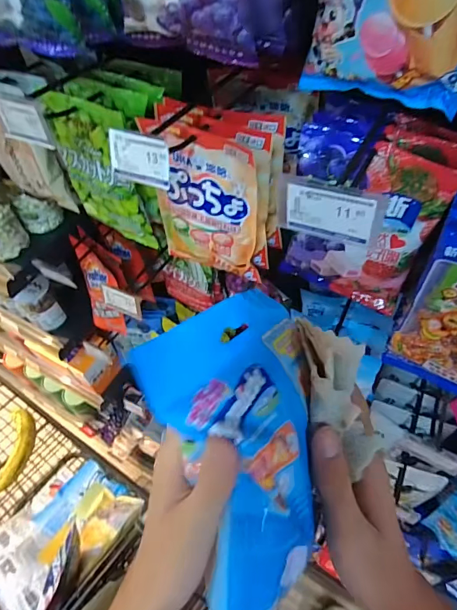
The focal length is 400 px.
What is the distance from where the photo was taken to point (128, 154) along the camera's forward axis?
0.36 meters

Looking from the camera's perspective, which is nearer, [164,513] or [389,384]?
[164,513]

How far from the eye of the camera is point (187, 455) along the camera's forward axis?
0.789 ft

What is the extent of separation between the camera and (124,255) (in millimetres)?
839

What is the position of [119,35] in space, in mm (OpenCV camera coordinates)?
(-108, -267, 393)

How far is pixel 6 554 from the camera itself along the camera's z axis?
758 millimetres

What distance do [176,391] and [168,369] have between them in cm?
1.2

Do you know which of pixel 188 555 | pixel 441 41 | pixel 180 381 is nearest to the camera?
pixel 180 381

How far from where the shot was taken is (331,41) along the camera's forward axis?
33.7cm

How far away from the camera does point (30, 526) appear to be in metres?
0.80

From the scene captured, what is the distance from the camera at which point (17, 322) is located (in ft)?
3.28

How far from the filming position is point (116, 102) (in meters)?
0.48

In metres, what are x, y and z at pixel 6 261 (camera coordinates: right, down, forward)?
(-0.429, -0.084, 0.764)

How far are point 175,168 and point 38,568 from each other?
765 mm

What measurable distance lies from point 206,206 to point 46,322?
0.64 m

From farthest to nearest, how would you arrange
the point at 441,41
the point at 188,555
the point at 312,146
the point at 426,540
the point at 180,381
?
the point at 426,540, the point at 312,146, the point at 441,41, the point at 188,555, the point at 180,381

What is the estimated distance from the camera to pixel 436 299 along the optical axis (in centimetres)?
40.5

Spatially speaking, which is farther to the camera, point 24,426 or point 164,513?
point 24,426

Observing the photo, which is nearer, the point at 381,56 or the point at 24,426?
the point at 381,56

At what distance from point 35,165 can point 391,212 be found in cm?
49.1

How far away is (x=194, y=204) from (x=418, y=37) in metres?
0.27

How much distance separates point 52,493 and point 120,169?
0.79 meters

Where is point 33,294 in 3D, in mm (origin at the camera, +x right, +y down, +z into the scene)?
(-436, -23, 886)
